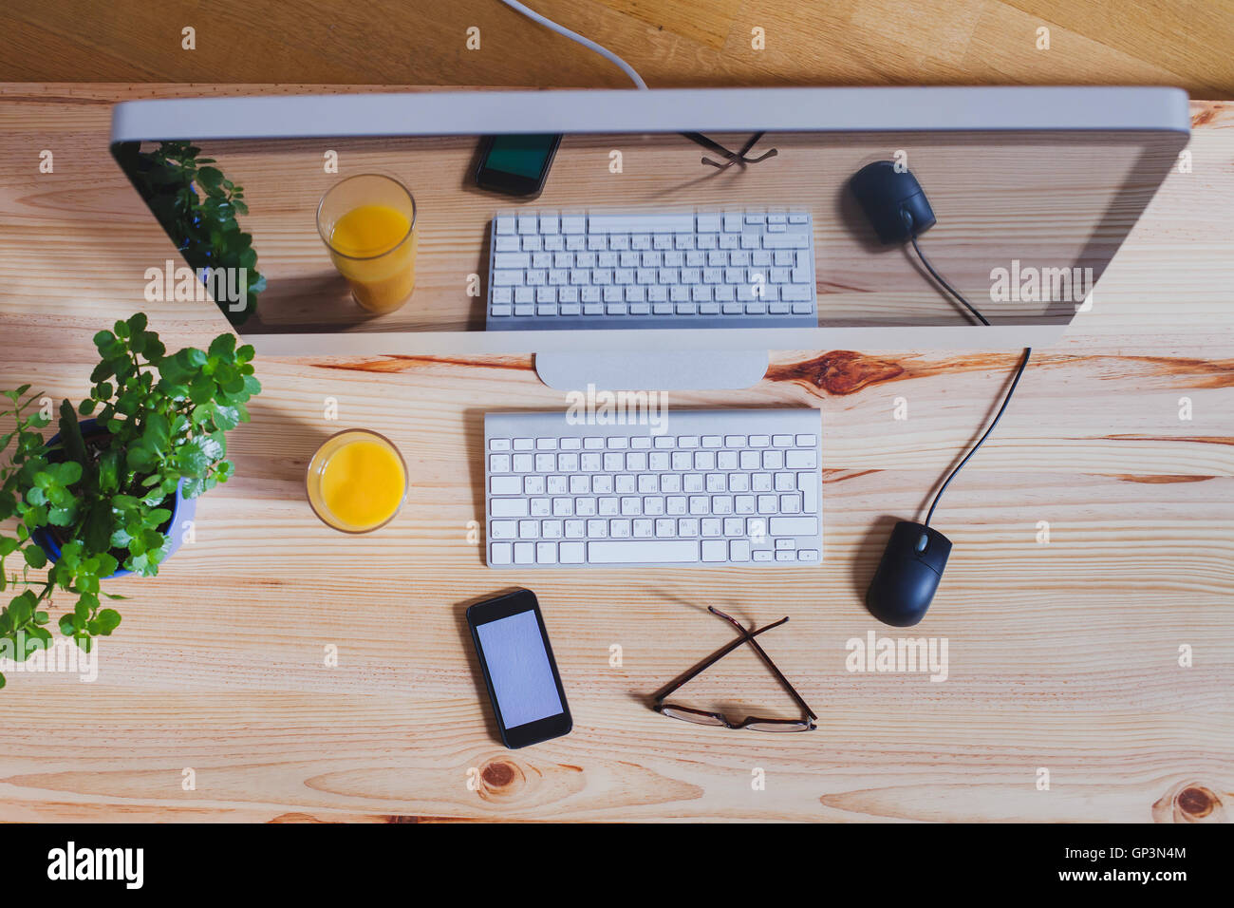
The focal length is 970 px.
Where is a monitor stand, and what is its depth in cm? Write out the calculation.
Location: (652, 369)
Edges: (535, 369), (765, 367)
Apparent size = sqrt((765 - 535)^2 + (369 - 367)^2) = 230 px
True size: about 19.7 cm
Depth = focal length * true size / apparent size = 970 * 19.7 / 230 = 83.1 cm
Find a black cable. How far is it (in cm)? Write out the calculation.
Location: (985, 436)
Edges: (925, 525), (1029, 348)
Apparent size = sqrt((1029 - 925)^2 + (525 - 348)^2) = 205 px
True size: about 17.7 cm
Depth = focal length * true size / apparent size = 970 * 17.7 / 205 = 83.8 cm
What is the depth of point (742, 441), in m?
0.808
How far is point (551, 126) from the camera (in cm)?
55.8
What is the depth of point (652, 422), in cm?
81.3
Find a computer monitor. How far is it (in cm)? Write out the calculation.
Location: (637, 155)
Edges: (156, 214), (1148, 199)
Apparent size = sqrt((1148 - 156)^2 + (214 - 199)^2) = 992 px
True size: about 64.8 cm
Depth = focal length * true size / apparent size = 970 * 64.8 / 992 = 63.4 cm
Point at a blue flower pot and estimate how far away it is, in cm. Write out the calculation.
Location: (172, 530)
Edges: (32, 530), (193, 517)
Apparent size = sqrt((193 - 32)^2 + (530 - 517)^2) = 162 px
True size: about 12.6 cm
Depth = focal length * true size / apparent size = 970 * 12.6 / 162 = 75.4 cm
